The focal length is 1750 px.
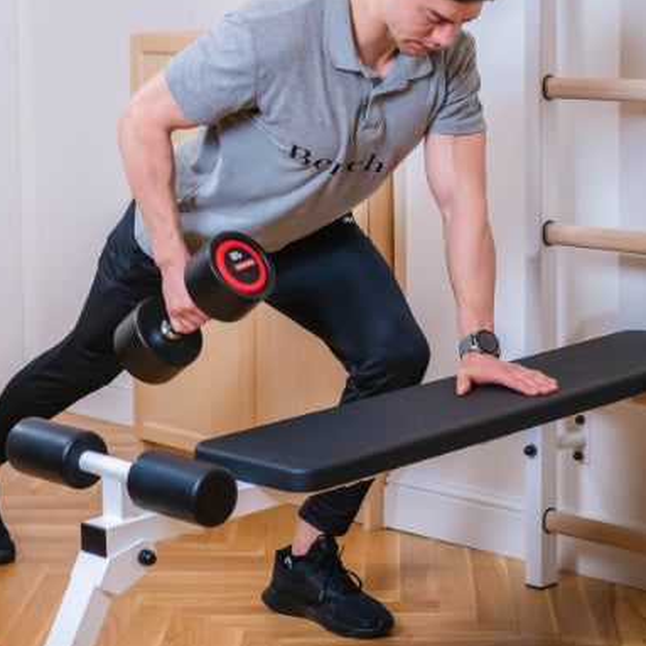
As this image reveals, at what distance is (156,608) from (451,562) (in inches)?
22.9

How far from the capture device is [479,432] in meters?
2.33

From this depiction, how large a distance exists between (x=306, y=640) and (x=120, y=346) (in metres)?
0.65

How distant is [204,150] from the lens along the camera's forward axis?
275 cm

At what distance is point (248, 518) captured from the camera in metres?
3.58

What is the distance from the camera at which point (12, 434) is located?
2220 mm

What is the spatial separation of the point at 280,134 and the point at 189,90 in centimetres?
16

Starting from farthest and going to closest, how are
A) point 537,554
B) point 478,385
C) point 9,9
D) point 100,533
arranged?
point 9,9, point 537,554, point 478,385, point 100,533

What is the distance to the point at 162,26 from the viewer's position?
13.8 ft

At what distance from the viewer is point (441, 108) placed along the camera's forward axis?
8.96ft

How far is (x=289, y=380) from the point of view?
3.53 m

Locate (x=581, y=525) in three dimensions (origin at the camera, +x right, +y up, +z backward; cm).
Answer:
(44, -35, -298)

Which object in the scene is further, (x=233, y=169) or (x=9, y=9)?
(x=9, y=9)

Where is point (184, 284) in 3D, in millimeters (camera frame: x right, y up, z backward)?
(-188, 53, -2406)

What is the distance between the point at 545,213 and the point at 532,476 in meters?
0.46

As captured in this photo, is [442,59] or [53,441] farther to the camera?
[442,59]

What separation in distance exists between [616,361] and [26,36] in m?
2.28

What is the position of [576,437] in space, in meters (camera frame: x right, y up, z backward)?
(0.45, -0.20, -3.09)

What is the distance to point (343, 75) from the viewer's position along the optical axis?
2622 millimetres

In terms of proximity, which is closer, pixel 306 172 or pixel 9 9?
pixel 306 172

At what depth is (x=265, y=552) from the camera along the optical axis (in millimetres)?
3330

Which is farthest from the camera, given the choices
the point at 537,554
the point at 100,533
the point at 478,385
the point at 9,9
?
the point at 9,9

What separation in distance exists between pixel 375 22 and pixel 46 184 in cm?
207
